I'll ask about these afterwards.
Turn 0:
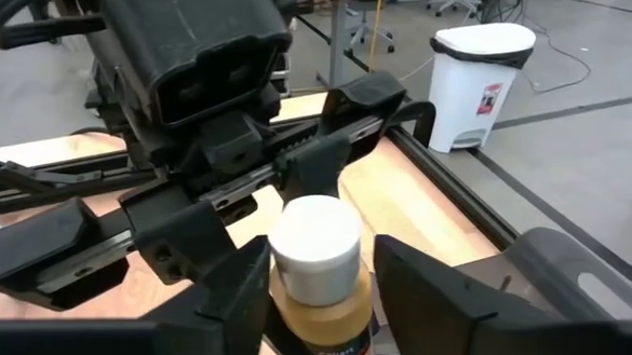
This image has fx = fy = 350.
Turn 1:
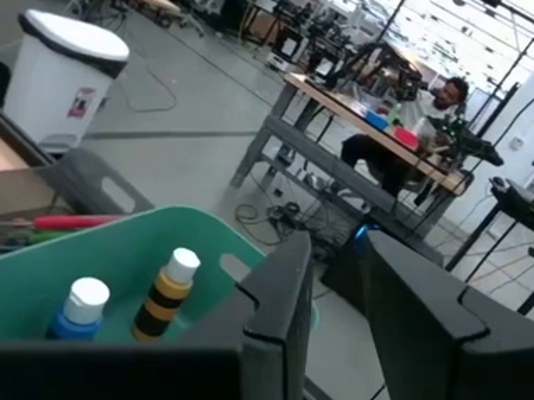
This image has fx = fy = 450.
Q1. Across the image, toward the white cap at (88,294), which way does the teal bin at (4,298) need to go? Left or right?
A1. right

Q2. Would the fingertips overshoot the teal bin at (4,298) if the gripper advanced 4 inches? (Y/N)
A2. N

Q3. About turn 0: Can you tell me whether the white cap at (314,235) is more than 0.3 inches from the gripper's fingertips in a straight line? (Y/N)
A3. Y

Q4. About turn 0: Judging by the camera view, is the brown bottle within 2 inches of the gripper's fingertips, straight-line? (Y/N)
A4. Y

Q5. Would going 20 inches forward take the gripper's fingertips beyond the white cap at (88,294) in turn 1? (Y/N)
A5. Y

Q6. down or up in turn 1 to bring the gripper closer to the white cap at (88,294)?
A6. down

